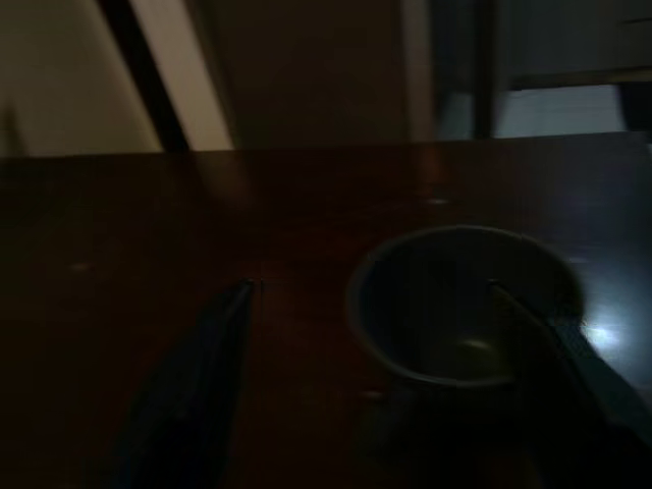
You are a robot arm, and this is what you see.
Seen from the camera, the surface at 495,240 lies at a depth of 19.2 centimeters.
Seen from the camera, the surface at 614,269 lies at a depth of 25.0 centimeters.
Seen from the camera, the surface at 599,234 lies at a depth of 27.5 centimeters.
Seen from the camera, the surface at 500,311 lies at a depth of 10.3 centimeters.
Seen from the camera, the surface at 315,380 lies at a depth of 21.7 centimeters.
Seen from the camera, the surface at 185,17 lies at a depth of 83.4 centimeters.
